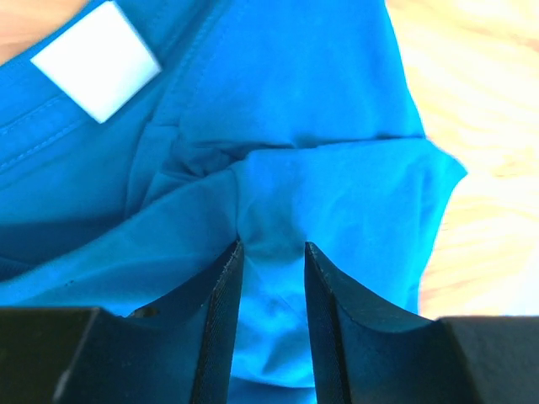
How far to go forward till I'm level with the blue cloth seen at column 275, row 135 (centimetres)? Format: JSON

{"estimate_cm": 3.3}

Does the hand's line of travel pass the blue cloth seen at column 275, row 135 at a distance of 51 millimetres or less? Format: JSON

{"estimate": true}

